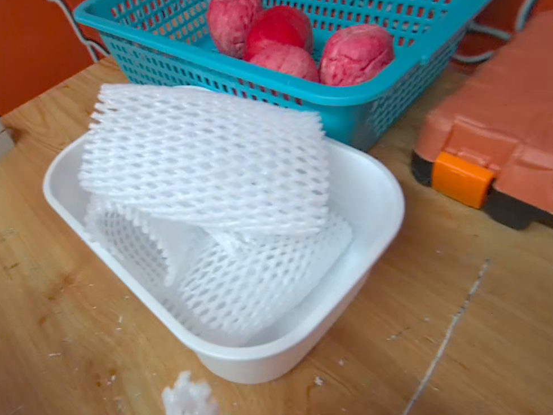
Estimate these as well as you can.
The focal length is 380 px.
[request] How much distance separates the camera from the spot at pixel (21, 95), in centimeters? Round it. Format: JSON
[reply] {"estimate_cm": 52}
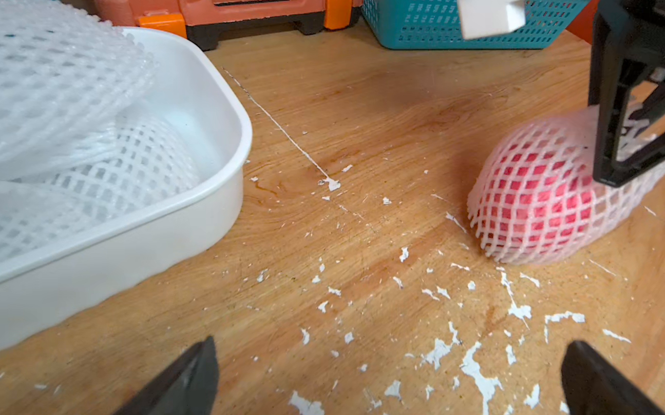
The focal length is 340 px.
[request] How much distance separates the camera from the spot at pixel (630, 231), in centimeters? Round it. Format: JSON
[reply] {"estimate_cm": 26}
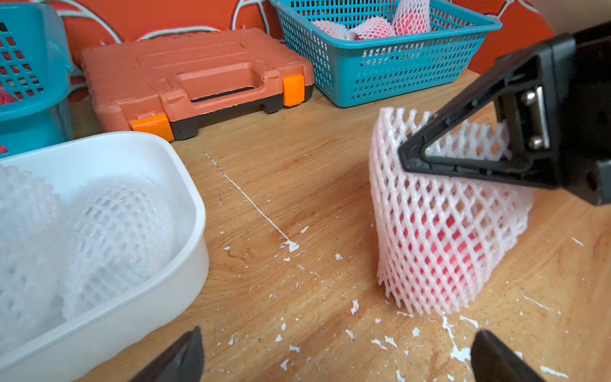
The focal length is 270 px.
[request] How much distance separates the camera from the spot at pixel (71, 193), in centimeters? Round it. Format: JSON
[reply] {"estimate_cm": 27}
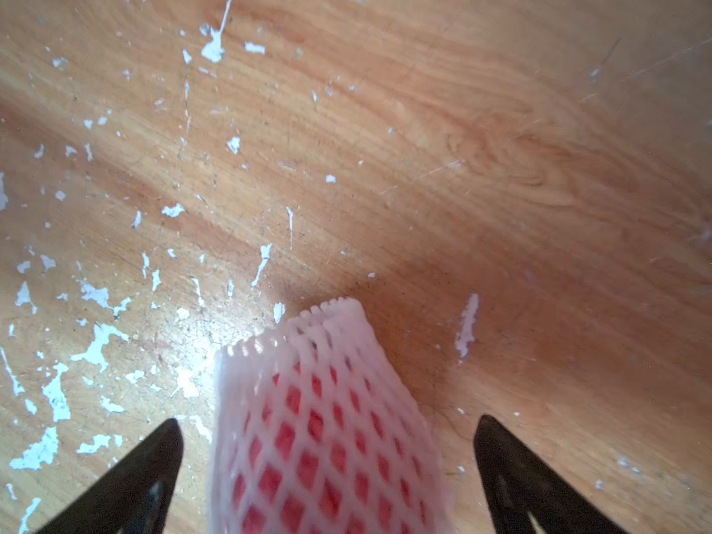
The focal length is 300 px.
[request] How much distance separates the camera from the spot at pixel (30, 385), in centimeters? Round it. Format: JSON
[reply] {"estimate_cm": 16}
